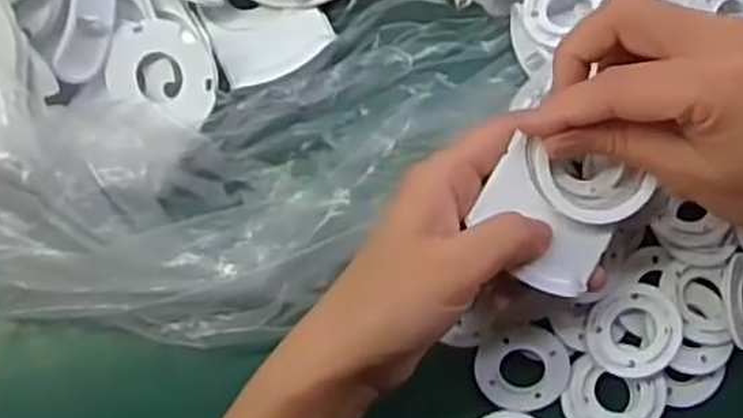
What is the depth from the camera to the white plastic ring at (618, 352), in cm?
36.2
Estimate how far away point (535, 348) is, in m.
0.371
